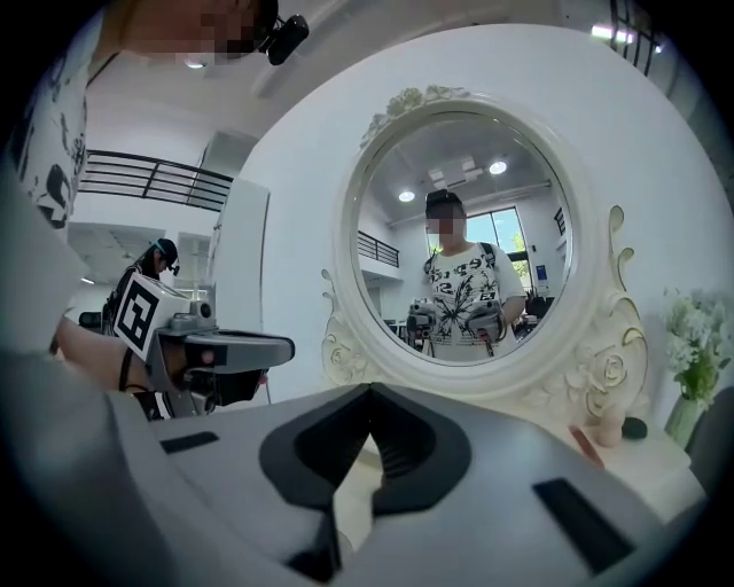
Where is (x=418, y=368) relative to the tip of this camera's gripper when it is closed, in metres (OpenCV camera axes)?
(0.094, 0.078, 0.182)

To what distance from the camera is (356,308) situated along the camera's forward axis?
392mm

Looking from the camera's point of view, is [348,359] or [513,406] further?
[348,359]

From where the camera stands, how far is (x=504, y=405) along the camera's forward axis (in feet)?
0.66

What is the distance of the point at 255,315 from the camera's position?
91.0cm

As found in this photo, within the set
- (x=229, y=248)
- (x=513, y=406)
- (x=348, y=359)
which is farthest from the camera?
(x=229, y=248)

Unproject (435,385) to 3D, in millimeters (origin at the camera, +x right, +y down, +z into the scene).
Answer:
(111, 152, 259)

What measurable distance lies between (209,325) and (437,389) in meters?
0.34

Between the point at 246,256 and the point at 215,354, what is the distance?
1.04 metres

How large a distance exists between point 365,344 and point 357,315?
0.07 m

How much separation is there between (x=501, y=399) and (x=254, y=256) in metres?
1.24

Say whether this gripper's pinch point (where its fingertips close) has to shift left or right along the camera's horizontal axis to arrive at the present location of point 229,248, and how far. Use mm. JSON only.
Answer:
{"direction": "left", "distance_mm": 806}

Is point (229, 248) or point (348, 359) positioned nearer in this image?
point (348, 359)

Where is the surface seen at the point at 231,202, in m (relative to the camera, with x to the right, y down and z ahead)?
(-0.867, -0.584, 0.843)

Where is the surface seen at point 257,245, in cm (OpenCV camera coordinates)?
(-70.1, -30.9, 96.1)

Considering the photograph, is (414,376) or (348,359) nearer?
(414,376)

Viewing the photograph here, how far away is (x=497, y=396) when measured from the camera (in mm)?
200

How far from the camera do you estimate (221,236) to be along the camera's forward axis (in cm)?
80.4

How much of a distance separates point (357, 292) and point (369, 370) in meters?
0.18

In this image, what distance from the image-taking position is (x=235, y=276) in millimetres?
852

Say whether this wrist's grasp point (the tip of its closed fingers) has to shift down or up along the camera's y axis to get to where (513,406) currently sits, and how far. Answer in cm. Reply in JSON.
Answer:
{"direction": "down", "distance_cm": 11.9}

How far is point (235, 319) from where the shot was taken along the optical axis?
2.704 ft

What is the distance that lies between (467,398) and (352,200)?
1.686 ft

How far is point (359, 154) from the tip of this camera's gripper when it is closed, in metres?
0.53

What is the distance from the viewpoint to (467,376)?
234 mm

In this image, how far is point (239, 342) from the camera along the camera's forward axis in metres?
0.13

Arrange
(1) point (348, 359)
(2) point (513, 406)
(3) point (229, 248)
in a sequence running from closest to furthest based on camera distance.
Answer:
(2) point (513, 406) → (1) point (348, 359) → (3) point (229, 248)
